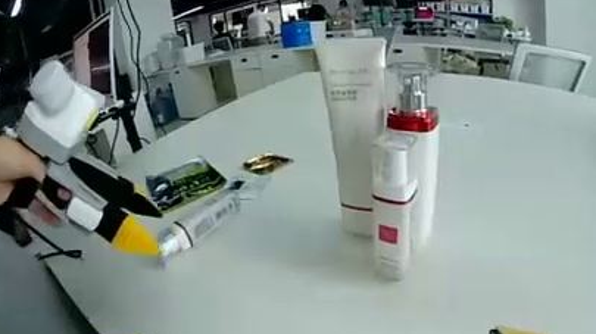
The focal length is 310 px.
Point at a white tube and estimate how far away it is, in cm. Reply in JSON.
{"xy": [349, 61], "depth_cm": 22.9}
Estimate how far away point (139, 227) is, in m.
0.243
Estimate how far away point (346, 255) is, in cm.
28.8
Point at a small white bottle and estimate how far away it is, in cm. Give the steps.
Location: (392, 186)
Endpoints: (373, 205), (412, 205)
Span in the image = 412 - 373 = 39 px
Real span: about 2.8 cm
Depth = focal length * real span / span in the image = 310 * 2.8 / 39 = 22.3 cm
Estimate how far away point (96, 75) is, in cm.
61.2
